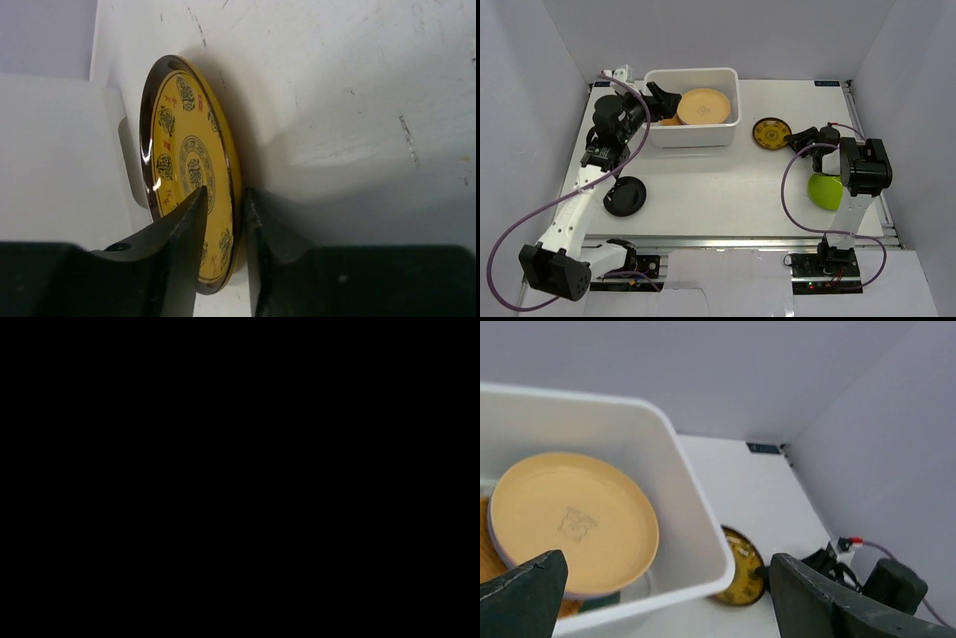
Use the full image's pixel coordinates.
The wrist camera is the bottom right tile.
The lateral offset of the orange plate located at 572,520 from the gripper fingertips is 12.7 cm to the left.
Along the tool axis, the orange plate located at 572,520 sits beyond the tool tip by 20.7 cm.
